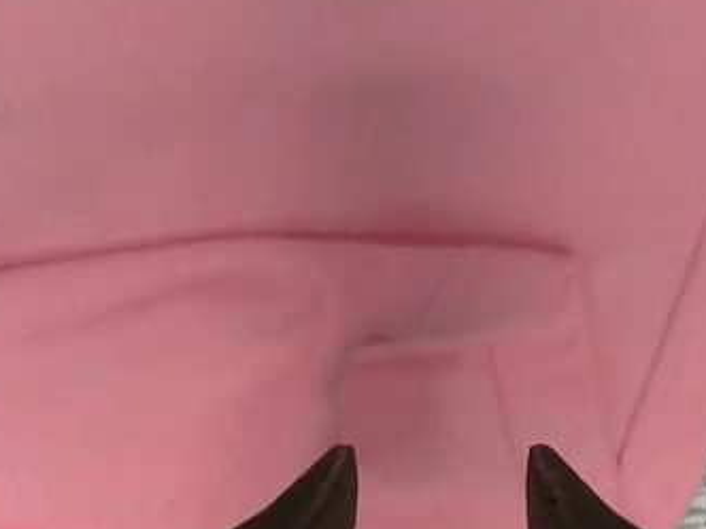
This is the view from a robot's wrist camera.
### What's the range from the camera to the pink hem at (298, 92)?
around 0.182 metres

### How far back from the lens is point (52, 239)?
around 0.201 metres

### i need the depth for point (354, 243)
around 0.194 metres

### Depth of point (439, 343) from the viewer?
around 0.202 metres

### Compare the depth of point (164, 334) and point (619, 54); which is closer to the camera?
point (619, 54)

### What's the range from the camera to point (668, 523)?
around 0.218 metres

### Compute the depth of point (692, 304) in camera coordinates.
around 0.191 metres

